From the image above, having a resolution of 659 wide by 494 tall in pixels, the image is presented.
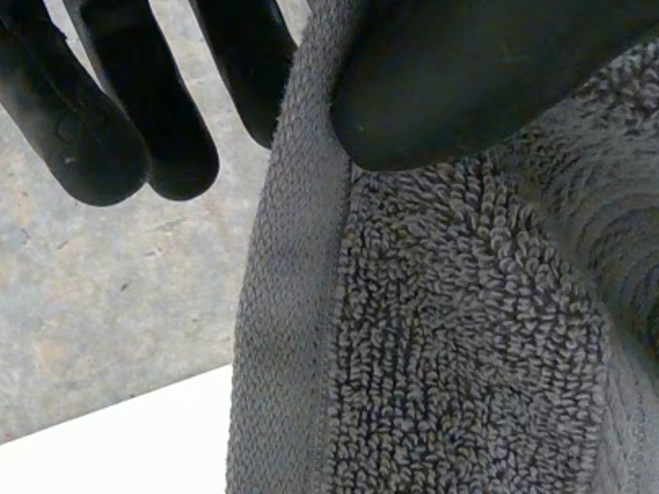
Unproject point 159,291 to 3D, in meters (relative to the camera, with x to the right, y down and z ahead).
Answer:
(-0.157, 0.040, 0.582)

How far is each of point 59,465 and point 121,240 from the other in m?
0.191

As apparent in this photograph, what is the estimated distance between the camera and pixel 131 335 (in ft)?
1.892

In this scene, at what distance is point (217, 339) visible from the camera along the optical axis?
0.608 meters

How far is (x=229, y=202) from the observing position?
0.601 metres

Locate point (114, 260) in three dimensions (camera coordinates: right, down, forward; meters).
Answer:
(-0.193, 0.012, 0.565)

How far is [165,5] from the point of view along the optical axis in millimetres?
561

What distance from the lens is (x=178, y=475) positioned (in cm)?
45.0

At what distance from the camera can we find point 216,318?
0.606m

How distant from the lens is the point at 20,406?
545 millimetres

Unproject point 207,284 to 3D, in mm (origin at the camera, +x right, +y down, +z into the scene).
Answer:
(-115, 35, 600)

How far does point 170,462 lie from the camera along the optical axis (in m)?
0.466

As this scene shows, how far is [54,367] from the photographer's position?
0.553 m
